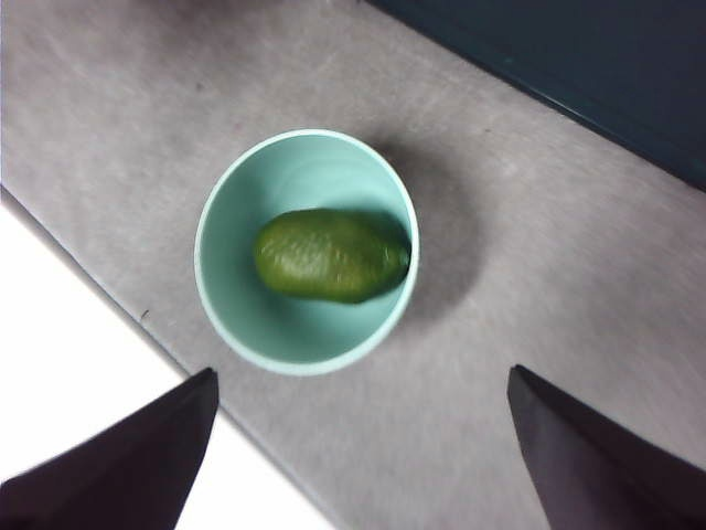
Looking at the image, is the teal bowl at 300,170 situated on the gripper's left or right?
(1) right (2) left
(2) left
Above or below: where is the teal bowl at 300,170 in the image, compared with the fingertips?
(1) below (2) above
(2) above
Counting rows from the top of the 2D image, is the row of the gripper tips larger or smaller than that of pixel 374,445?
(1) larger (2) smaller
(2) smaller
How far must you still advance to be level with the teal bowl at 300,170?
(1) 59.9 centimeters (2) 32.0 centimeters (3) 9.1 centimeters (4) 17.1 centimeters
(4) 17.1 centimeters
